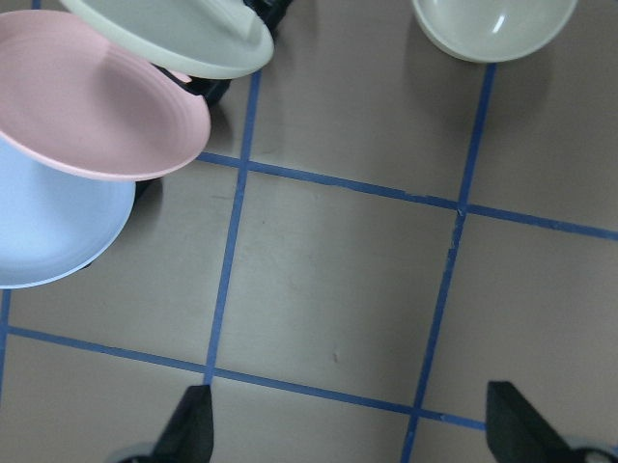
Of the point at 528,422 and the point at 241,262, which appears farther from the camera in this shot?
the point at 241,262

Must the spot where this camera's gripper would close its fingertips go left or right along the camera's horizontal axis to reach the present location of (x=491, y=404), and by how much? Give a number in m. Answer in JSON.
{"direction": "right", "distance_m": 0.045}

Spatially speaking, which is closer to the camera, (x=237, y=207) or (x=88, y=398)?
(x=237, y=207)

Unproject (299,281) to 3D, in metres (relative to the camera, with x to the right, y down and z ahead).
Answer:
(-0.013, 0.053, 0.499)

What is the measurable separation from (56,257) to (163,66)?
228mm

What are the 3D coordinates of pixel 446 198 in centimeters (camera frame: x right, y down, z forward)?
(14.6, -3.8, 48.4)

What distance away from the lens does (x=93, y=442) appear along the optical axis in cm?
53.0

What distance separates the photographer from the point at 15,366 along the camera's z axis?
0.519 metres

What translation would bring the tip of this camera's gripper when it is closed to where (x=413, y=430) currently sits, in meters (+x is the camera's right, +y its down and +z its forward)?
(0.106, 0.171, 0.358)

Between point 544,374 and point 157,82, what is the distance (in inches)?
20.63

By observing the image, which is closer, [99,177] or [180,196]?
[99,177]

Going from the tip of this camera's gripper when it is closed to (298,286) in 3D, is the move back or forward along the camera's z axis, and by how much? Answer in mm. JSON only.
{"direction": "forward", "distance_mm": 340}

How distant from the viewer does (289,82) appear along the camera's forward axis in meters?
0.472

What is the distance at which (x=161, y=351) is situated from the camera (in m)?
0.514

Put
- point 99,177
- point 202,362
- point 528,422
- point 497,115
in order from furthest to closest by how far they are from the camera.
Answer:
point 202,362 > point 497,115 > point 99,177 > point 528,422

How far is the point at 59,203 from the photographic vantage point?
1.512ft

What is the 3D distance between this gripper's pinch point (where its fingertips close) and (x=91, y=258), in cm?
33.1

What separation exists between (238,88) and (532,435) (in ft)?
1.426

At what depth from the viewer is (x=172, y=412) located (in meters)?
0.523

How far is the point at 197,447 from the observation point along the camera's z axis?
12.9 cm

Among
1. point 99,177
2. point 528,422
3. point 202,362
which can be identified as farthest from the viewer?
point 202,362

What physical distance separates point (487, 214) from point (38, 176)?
47.5 centimetres

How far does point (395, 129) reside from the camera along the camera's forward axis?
1.562 ft

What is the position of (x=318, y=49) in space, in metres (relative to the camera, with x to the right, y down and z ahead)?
(0.007, -0.192, 0.467)

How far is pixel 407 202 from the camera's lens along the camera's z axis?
486 millimetres

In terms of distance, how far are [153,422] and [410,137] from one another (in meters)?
0.439

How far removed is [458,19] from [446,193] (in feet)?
0.577
